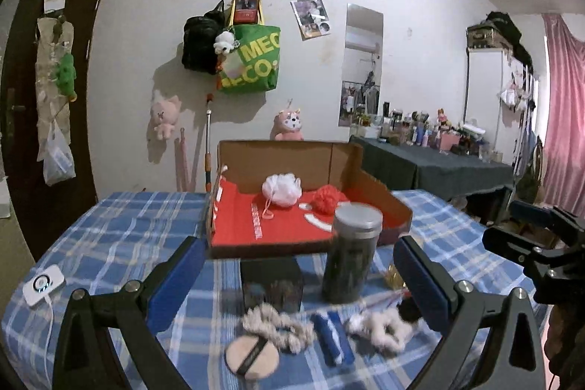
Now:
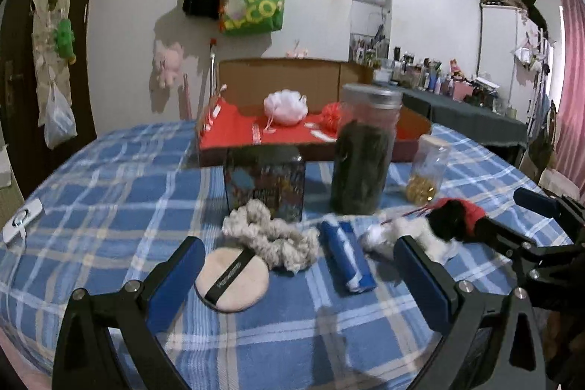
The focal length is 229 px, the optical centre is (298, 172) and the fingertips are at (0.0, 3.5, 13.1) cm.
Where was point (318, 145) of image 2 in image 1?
[312, 243]
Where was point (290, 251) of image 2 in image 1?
[294, 340]
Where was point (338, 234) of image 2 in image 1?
[328, 325]
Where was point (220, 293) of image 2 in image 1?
[246, 369]
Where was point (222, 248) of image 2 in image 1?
[243, 336]
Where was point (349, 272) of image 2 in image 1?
[335, 352]
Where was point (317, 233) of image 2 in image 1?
[312, 326]
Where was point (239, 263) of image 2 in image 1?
[257, 348]
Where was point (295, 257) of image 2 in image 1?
[297, 344]
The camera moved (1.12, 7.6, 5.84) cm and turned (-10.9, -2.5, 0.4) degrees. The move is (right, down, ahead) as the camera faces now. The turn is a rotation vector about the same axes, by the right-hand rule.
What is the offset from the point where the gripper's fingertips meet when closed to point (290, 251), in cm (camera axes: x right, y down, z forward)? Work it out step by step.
Match in image 1: (294, 340)
Lens distortion: too large to triangulate
Depth by eye ≈ 16.3 cm
Right of the camera ≈ -0.6 cm
Down from the camera ≈ 5.9 cm
From the fingertips = (right, down, depth) − fingertips = (-0.6, 5.9, 16.3) − (0.0, 3.5, 13.1) = (-0.6, 2.4, 3.2) cm
Between the fingers? no
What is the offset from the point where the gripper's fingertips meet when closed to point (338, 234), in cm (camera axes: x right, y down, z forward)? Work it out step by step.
Match in image 1: (328, 325)
Lens distortion: too large to triangulate
Depth by eye ≈ 18.5 cm
Right of the camera ≈ 3.3 cm
Down from the camera ≈ 5.2 cm
From the fingertips = (right, down, depth) − fingertips = (3.3, 5.2, 18.5) − (0.0, 3.5, 13.1) = (3.3, 1.7, 5.4) cm
Between the fingers? no
